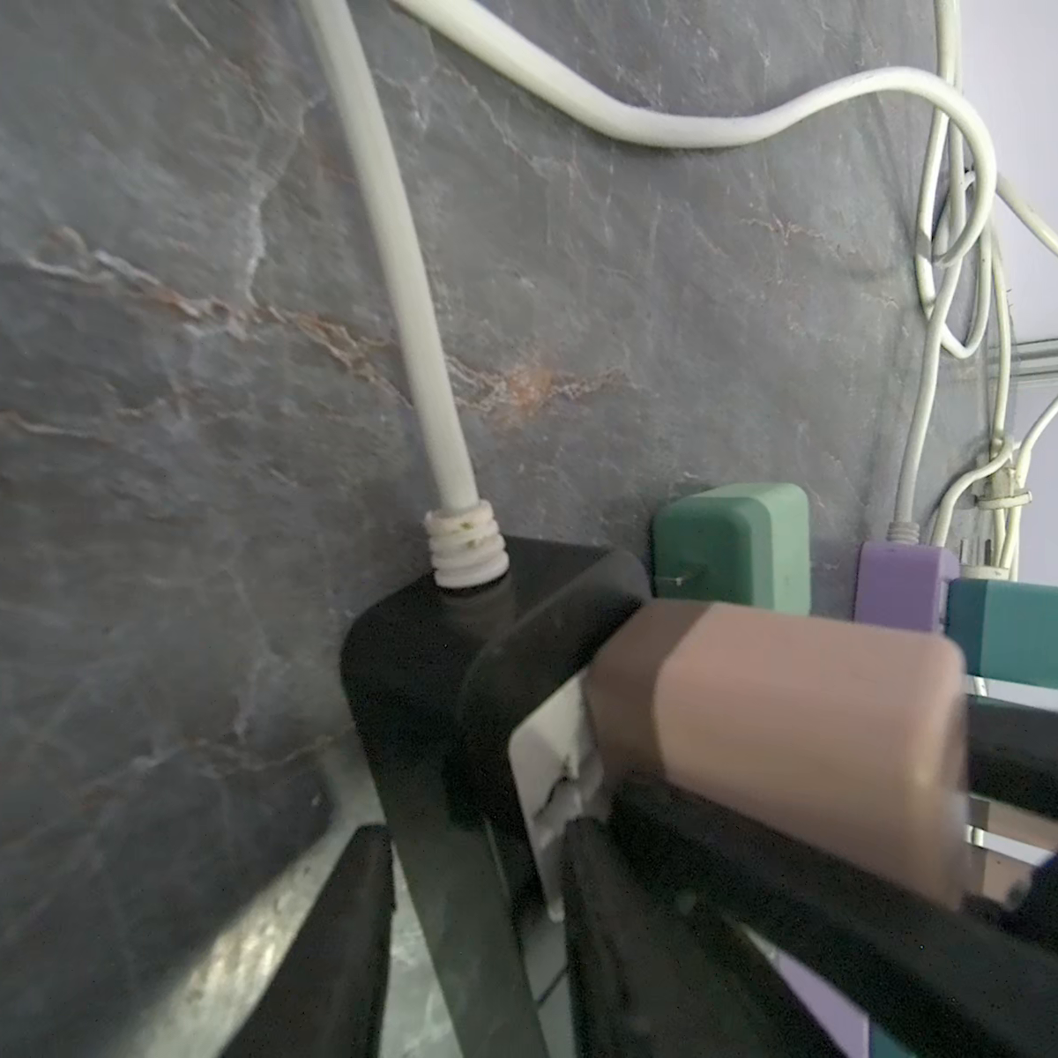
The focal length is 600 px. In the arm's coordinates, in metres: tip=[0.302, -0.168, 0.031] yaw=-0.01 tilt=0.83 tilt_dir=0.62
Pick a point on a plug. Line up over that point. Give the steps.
Plug: pixel (798, 733)
Spot straight below the gripper: (460, 863)
Offset right in the picture ~ 0.017 m
Offset up in the picture ~ 0.027 m
Picture right, in the arm's axes = (cos(yaw), sin(yaw)) = (cos(-0.01), sin(-0.01)) = (1.000, -0.010)
Picture up, in the arm's axes = (-sin(yaw), cos(yaw)) = (0.010, 1.000)
Move = offset right * picture right + offset up * picture up = 0.017 * (1.000, -0.010) + 0.027 * (0.010, 1.000) = (0.017, 0.027) m
New position = tip + move = (0.302, -0.168) + (0.017, 0.027) = (0.319, -0.141) m
Distance to move = sqrt(0.017**2 + 0.027**2) = 0.032 m
Lined up to begin with (within 0.02 m)? 0.032 >= 0.02, so no
